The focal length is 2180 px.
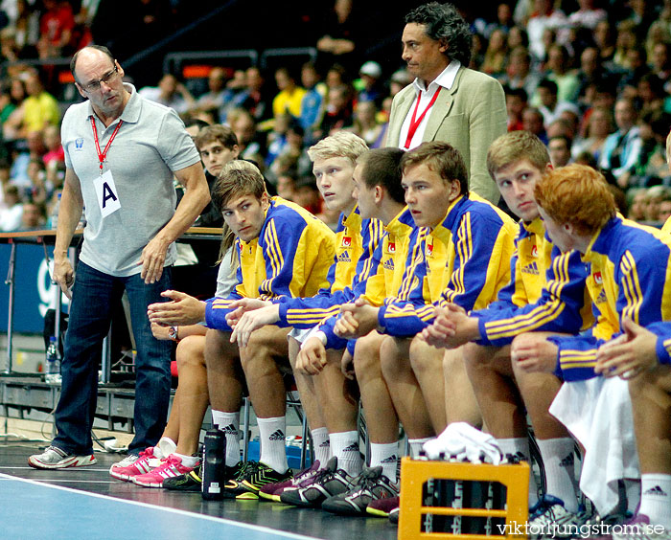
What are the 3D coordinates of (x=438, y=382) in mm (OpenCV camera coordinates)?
(350, 382, 7406)

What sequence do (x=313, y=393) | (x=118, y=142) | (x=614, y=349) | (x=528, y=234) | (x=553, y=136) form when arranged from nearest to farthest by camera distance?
(x=614, y=349), (x=528, y=234), (x=313, y=393), (x=118, y=142), (x=553, y=136)

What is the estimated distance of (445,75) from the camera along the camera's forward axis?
30.8 feet

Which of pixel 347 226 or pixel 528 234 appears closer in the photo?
pixel 528 234

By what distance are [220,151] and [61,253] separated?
6.75ft

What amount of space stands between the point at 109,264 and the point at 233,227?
41.3 inches

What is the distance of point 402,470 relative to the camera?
20.2 ft

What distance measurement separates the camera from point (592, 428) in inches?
250

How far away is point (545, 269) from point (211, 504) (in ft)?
6.17

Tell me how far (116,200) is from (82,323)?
0.62 meters

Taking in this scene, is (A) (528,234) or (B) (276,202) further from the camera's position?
(B) (276,202)

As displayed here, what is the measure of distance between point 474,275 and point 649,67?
1053 cm

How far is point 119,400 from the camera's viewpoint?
40.3ft

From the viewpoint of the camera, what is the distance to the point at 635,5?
18875 millimetres

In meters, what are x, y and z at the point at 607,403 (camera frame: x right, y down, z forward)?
(0.79, 0.39, 6.37)

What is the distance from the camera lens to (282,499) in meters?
8.28

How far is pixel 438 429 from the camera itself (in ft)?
24.6

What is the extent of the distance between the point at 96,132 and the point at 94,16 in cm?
1983

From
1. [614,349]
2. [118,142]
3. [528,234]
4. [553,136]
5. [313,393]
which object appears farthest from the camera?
[553,136]

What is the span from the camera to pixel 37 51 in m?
30.9

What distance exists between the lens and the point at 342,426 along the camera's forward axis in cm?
831

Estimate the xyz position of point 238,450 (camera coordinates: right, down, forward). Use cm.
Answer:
(-42, 77, 935)

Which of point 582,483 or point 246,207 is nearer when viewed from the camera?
point 582,483
